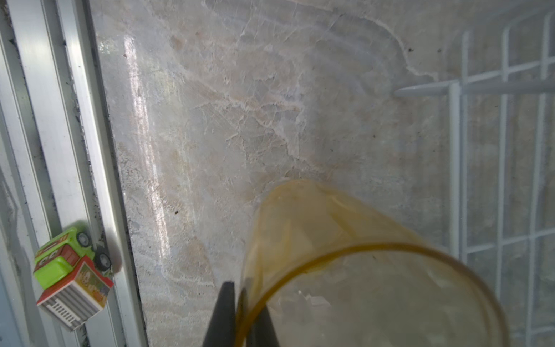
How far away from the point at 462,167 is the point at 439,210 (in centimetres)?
3.5

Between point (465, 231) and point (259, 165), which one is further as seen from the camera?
point (465, 231)

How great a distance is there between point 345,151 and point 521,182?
145 millimetres

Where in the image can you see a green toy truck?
(71, 275)

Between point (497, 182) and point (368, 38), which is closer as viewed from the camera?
point (368, 38)

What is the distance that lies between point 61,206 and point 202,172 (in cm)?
10.3

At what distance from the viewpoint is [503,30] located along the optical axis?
0.608 ft

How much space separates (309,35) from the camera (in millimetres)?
159

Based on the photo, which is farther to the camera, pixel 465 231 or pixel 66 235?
pixel 465 231

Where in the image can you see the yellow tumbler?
(342, 260)

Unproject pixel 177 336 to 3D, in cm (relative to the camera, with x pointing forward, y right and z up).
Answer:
(19.5, -8.3, -12.5)

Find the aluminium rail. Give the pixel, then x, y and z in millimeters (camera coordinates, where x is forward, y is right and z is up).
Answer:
(37,130), at (137, -161, 27)

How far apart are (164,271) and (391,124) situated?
0.648ft

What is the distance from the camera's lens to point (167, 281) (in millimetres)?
181

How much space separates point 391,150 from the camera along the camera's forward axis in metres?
0.19

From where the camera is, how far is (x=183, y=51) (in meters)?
0.14

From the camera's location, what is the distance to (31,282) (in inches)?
6.17

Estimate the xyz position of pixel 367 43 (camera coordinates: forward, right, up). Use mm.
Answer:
(168, 59, 82)

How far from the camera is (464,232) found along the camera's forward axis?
0.22 m

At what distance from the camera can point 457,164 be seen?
0.20 metres
